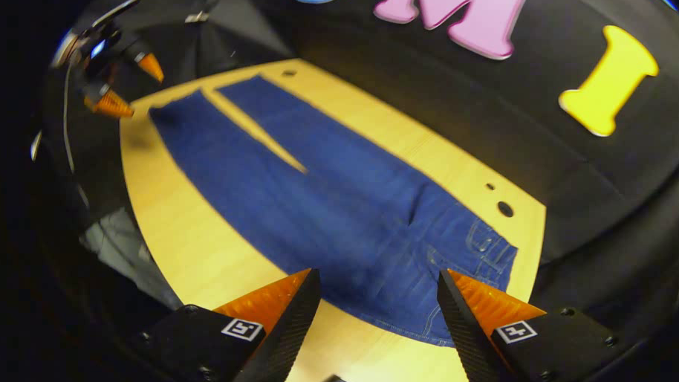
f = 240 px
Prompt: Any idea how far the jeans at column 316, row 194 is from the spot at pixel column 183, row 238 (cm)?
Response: 25.4 cm

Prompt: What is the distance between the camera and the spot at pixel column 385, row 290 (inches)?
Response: 12.8 in

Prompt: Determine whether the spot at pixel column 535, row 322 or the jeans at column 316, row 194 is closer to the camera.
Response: The spot at pixel column 535, row 322

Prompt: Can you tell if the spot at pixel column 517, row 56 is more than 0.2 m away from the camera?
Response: Yes

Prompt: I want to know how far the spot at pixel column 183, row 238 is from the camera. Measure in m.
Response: 0.318 m

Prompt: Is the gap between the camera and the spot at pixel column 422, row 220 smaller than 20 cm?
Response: No

